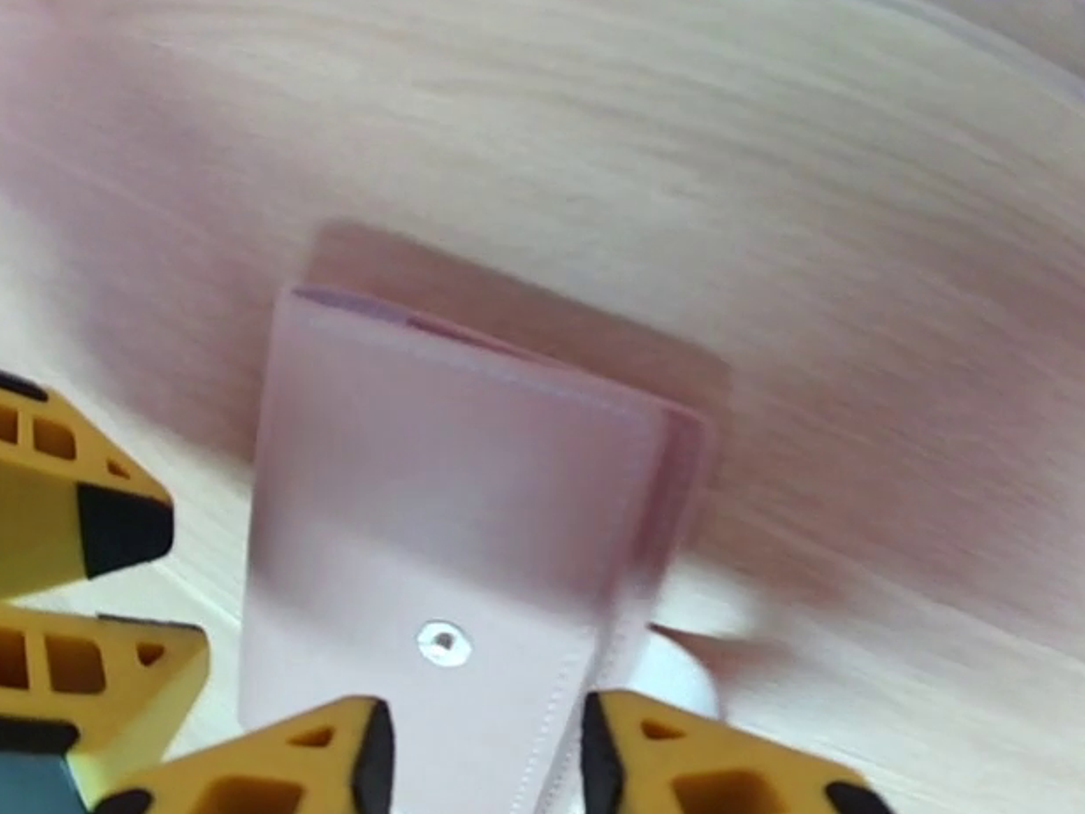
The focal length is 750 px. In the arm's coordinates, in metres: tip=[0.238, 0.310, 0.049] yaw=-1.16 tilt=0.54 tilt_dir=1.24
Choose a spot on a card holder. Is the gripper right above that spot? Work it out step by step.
Card holder: at (475, 508)
Where the gripper would land: (558, 636)
Gap right in the image ≈ -0.014 m
Gap up in the image ≈ 0.021 m
Image right, in the arm's axes = (cos(yaw), sin(yaw)) = (cos(-1.16), sin(-1.16)) = (0.399, -0.917)
Image up, in the arm's axes = (-sin(yaw), cos(yaw)) = (0.917, 0.399)
Move = gap right × image right + gap up × image up = -0.014 × (0.399, -0.917) + 0.021 × (0.917, 0.399) = (0.014, 0.021) m
Goal = tip + move = (0.238, 0.310) + (0.014, 0.021) = (0.252, 0.331) m
Distance to move = √(0.014² + 0.021²) = 0.025 m
Lined up (within 0.02 m)? 0.025 ≥ 0.02, so no
